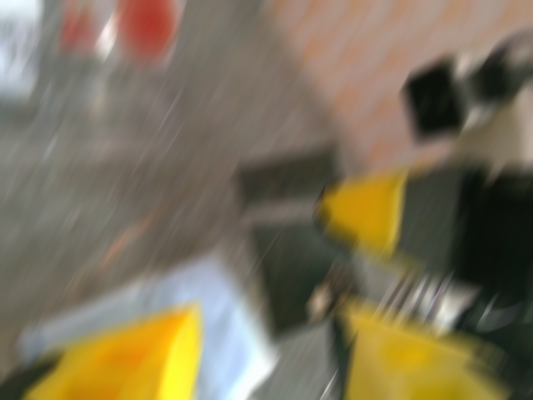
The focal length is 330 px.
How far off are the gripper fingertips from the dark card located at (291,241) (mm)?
68 mm

